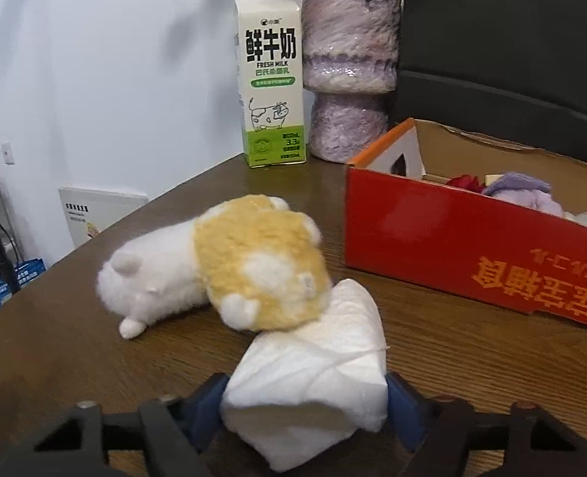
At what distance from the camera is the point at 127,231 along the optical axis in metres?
0.316

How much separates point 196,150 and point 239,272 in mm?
606

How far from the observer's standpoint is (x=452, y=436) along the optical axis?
6.8 cm

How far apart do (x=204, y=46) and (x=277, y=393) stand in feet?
2.116

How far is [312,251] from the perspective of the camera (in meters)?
0.162

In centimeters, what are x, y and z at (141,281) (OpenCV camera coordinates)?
(-7.7, 2.0, 17.8)

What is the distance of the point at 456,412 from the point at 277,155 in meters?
0.406

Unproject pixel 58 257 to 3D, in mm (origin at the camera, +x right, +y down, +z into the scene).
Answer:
(-865, 39, 1177)

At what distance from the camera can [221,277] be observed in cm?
15.6

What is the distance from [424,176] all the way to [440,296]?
0.736ft

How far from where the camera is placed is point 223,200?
14.37 inches

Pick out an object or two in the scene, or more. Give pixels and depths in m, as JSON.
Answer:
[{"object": "red cardboard box", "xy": [496, 259], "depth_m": 0.193}, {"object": "white tissue pack", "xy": [311, 383], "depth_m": 0.110}]

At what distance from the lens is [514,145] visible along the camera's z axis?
345mm

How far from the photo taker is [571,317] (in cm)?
18.1

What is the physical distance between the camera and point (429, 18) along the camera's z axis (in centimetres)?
34.2

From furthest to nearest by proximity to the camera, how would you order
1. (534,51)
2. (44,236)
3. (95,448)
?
(44,236), (534,51), (95,448)

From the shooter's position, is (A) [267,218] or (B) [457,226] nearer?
(A) [267,218]

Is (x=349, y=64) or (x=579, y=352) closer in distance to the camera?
(x=579, y=352)
